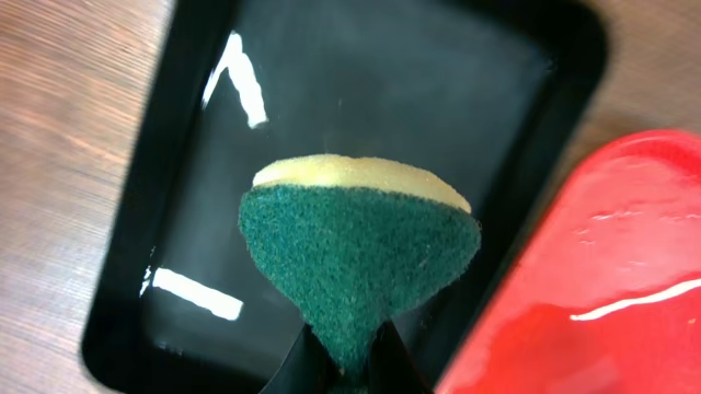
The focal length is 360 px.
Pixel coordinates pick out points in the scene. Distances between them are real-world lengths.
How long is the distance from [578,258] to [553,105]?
0.10 metres

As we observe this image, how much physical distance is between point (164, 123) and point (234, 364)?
0.16 meters

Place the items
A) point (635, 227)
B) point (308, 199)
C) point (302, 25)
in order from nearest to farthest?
1. point (308, 199)
2. point (302, 25)
3. point (635, 227)

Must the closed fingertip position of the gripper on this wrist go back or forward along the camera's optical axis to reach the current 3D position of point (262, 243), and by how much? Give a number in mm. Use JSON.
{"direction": "back", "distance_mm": 18}

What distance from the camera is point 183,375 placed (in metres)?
0.22

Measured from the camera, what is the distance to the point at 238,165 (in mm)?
203

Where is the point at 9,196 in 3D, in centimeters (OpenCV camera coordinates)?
(-20.6, -0.1, 21.2)

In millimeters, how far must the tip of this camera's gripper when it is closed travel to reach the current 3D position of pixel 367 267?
31

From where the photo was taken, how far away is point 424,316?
22.2cm

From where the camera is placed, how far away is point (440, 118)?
196mm

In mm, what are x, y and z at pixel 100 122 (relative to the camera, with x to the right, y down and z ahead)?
(-144, -44, 202)

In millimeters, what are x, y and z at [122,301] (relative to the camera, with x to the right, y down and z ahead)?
(-133, 60, 203)

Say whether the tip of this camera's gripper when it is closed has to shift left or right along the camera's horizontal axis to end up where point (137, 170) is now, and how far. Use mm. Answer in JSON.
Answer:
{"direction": "left", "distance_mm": 102}

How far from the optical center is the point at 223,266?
0.22m

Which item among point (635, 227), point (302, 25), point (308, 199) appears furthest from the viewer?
point (635, 227)

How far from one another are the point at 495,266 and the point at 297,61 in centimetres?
15.2

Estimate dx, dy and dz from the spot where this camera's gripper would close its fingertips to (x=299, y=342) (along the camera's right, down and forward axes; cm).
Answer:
(-1.0, -0.3, -1.9)

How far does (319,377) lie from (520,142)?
0.574ft

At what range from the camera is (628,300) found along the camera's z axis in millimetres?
220

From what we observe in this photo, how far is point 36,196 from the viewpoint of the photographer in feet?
0.69

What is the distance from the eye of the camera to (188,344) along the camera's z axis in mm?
228

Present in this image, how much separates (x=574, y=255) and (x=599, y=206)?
1.28 inches

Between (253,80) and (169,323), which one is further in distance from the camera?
(169,323)

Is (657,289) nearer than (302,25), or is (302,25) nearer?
(302,25)

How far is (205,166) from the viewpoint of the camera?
0.20m

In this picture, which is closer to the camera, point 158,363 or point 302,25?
point 302,25

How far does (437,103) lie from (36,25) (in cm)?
22.3
